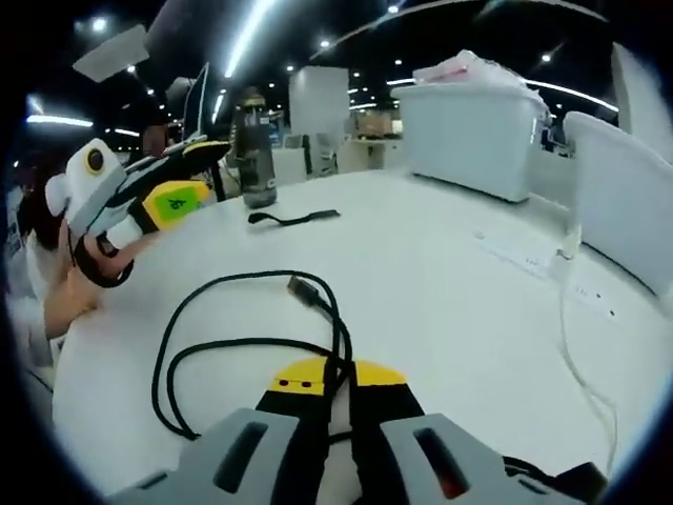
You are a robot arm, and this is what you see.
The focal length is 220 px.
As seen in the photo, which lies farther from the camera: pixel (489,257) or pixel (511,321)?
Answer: pixel (489,257)
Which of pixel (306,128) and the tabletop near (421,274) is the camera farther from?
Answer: pixel (306,128)
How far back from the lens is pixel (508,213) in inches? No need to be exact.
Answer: 14
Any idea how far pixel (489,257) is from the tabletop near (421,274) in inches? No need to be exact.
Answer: 4
